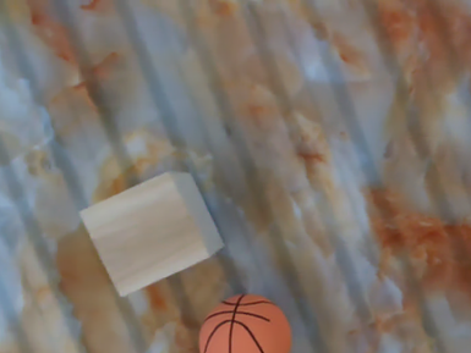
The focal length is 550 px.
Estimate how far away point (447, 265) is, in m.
0.400
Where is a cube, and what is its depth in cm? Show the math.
Location: (151, 227)
Edge pixels: (99, 255), (206, 206)
Size in the image = √((206 − 99)² + (255 − 206)²) = 118 px
Physical size ≈ 7.6 cm
Depth = focal length × physical size ÷ size in the image = 550 × 7.6 ÷ 118 = 35.4 cm
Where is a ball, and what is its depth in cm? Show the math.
Location: (246, 329)
Edge pixels: (201, 351), (284, 317)
Size in the image = √((284 − 201)² + (351 − 317)²) = 90 px
Physical size ≈ 5.8 cm
Depth = focal length × physical size ÷ size in the image = 550 × 5.8 ÷ 90 = 35.4 cm
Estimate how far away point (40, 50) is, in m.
0.390
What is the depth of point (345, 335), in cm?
40.5
